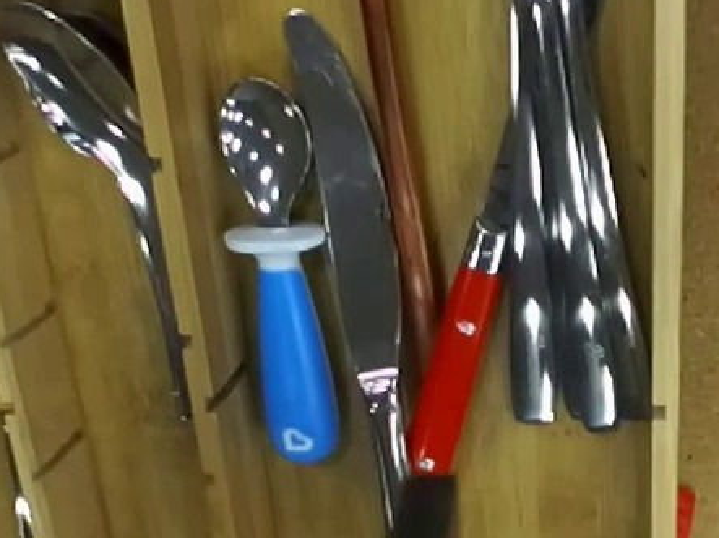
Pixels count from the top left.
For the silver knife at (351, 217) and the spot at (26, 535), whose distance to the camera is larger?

The spot at (26, 535), I'd say.

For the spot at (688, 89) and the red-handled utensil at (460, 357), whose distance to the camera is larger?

The spot at (688, 89), I'd say.

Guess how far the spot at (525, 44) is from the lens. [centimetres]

The camera is 33.8 cm from the spot at (525, 44).

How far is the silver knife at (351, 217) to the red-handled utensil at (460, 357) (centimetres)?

Best guess: 5.5 cm.

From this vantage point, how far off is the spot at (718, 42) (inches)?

I'd say 18.0 in.

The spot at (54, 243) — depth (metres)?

I'd estimate 0.418 m.

